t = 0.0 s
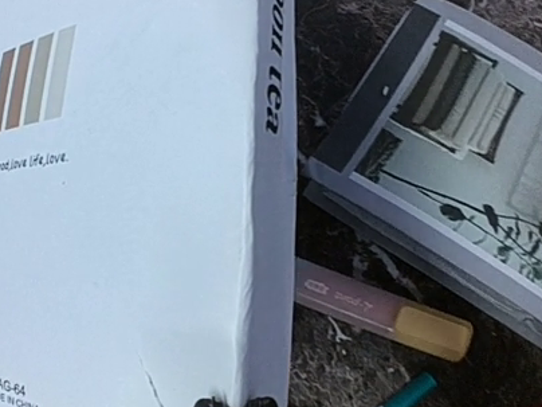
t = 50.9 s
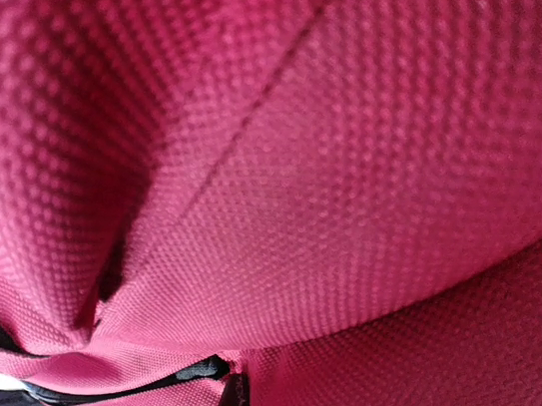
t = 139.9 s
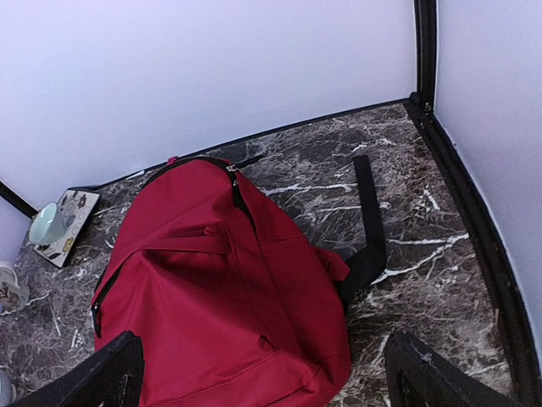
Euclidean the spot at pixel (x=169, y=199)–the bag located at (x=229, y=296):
8.7in
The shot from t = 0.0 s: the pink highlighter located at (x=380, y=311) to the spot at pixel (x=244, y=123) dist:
6.4in
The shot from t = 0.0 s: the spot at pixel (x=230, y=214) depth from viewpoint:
4.0in
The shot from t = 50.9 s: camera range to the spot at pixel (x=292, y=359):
2.5in
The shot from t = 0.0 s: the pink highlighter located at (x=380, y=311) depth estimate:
9.2in
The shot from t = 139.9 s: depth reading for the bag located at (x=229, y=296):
10.4in
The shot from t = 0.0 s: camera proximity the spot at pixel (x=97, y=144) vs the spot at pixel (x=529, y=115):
The spot at pixel (x=97, y=144)
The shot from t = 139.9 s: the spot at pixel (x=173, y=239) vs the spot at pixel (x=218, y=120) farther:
The spot at pixel (x=218, y=120)
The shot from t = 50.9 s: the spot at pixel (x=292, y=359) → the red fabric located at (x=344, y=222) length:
1.4in
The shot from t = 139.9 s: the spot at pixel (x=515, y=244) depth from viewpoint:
11.0in
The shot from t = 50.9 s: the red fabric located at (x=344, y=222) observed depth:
1.8in
